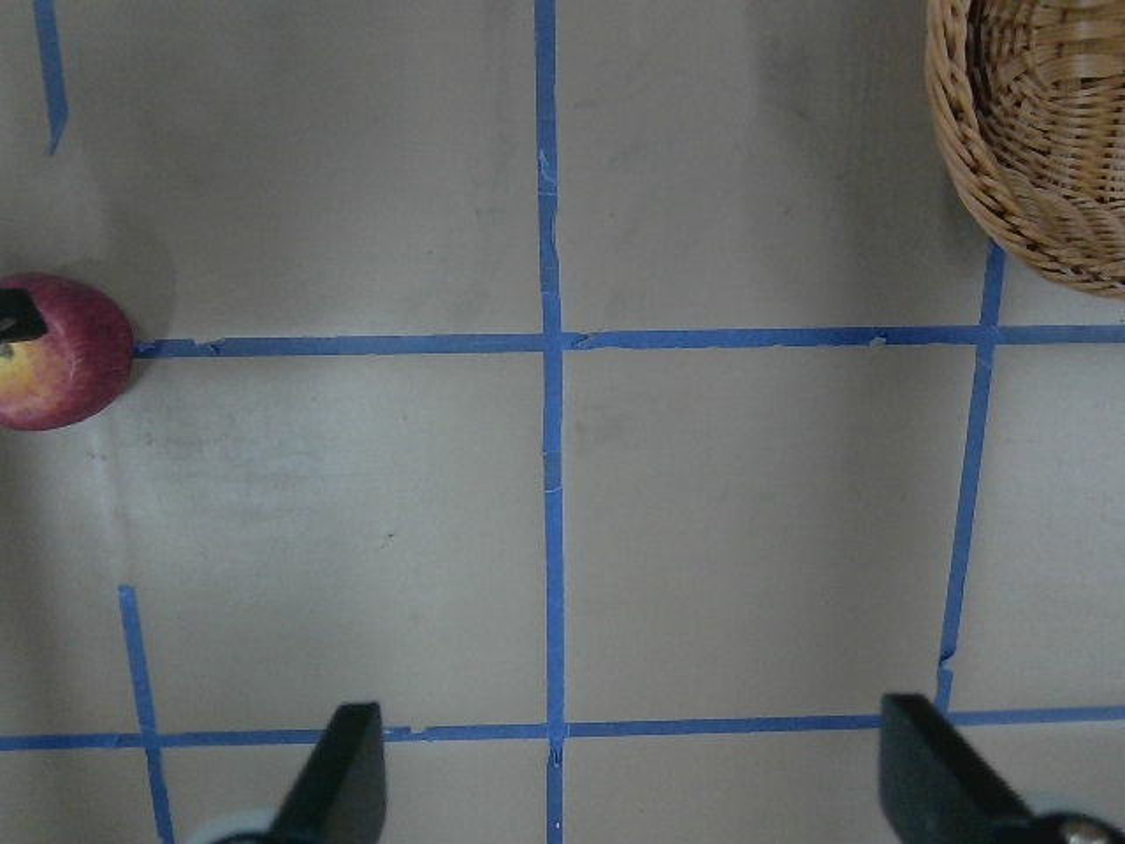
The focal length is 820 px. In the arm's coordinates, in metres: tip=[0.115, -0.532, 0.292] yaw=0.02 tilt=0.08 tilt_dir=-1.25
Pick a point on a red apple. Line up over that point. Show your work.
Red apple: at (60, 377)
Spot straight below the gripper: (575, 427)
Error right in the picture ≈ -0.238 m
Error up in the picture ≈ 0.043 m
Picture right, in the arm's axes = (cos(yaw), sin(yaw)) = (cos(0.02), sin(0.02)) = (1.000, 0.020)
Picture up, in the arm's axes = (-sin(yaw), cos(yaw)) = (-0.020, 1.000)
Move = error right * picture right + error up * picture up = -0.238 * (1.000, 0.020) + 0.043 * (-0.020, 1.000) = (-0.239, 0.038) m
New position = tip + move = (0.115, -0.532) + (-0.239, 0.038) = (-0.124, -0.494) m
Length of the move = sqrt((-0.239)^2 + 0.038^2) = 0.242 m
Already lined up (within 0.02 m)? 0.242 >= 0.02, so no
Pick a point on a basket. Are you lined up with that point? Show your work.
Basket: at (1025, 74)
Spot straight below the gripper: (575, 427)
Error right in the picture ≈ 0.223 m
Error up in the picture ≈ 0.174 m
Picture right, in the arm's axes = (cos(yaw), sin(yaw)) = (cos(0.02), sin(0.02)) = (1.000, 0.020)
Picture up, in the arm's axes = (-sin(yaw), cos(yaw)) = (-0.020, 1.000)
Move = error right * picture right + error up * picture up = 0.223 * (1.000, 0.020) + 0.174 * (-0.020, 1.000) = (0.220, 0.178) m
New position = tip + move = (0.115, -0.532) + (0.220, 0.178) = (0.335, -0.354) m
Length of the move = sqrt(0.220^2 + 0.178^2) = 0.283 m
Lined up (within 0.02 m)? 0.283 >= 0.02, so no
